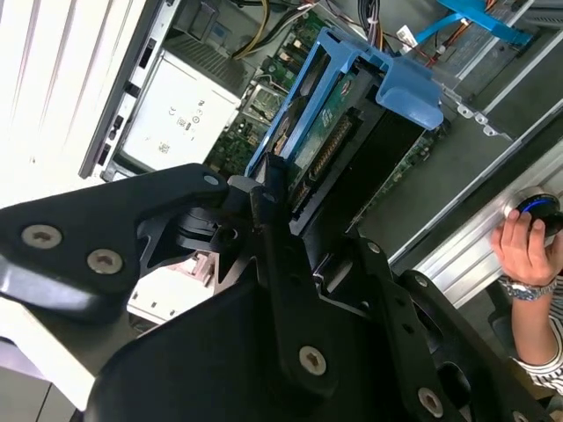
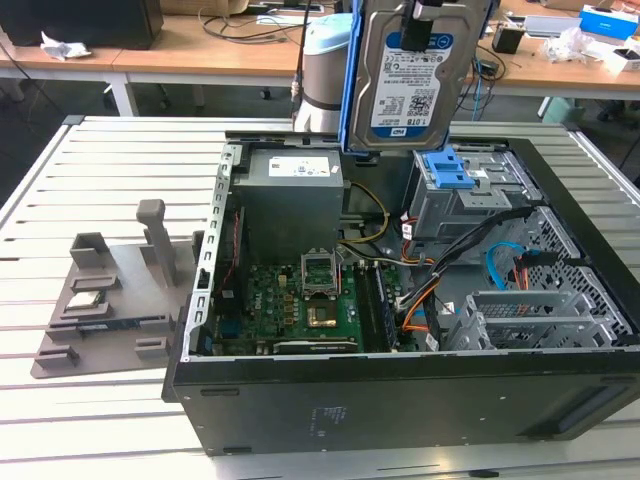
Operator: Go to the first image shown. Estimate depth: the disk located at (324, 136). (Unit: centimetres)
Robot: 12.2 centimeters.
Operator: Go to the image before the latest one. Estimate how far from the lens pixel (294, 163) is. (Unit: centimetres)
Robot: 14.4 centimeters.
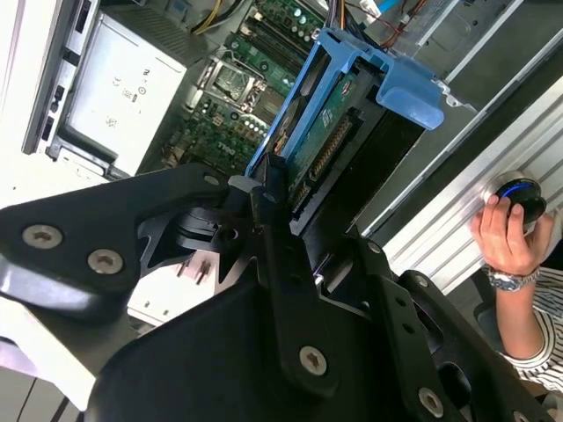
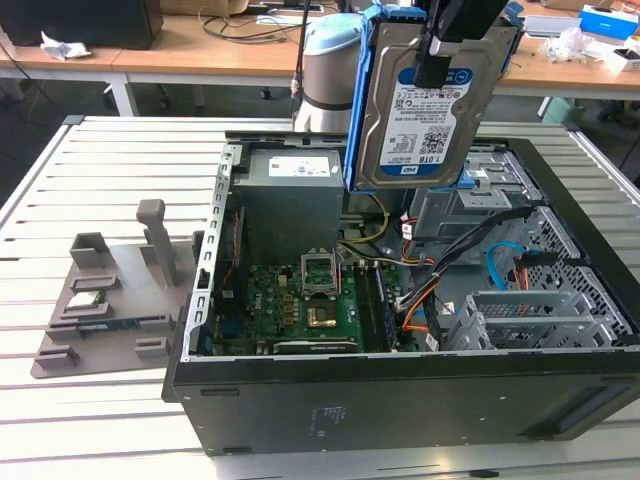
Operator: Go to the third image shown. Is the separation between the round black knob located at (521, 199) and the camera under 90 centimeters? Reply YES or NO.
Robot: YES.
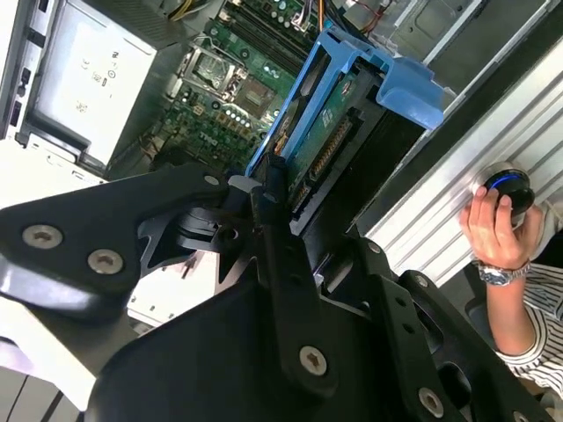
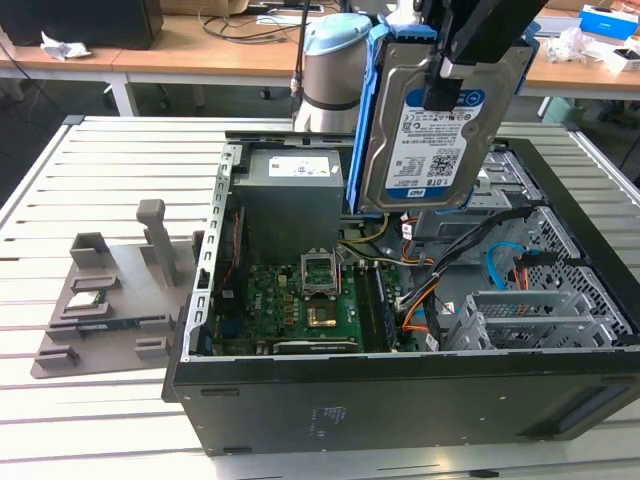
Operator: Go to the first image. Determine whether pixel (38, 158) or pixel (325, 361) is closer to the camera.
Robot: Pixel (325, 361).
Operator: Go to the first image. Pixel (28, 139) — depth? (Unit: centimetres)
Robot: 52.3 centimeters.
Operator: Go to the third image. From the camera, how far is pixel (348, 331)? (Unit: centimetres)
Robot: 8.3 centimeters.
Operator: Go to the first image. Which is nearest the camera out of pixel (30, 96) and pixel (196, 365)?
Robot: Pixel (196, 365).
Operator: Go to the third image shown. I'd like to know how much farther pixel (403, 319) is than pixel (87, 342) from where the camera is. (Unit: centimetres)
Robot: 2.4 centimeters.
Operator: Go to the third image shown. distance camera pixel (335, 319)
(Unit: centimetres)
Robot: 8.5 centimeters.
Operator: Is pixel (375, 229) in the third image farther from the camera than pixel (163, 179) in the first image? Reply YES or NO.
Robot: YES.
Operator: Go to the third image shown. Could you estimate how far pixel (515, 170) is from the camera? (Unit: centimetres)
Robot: 50.8 centimeters.
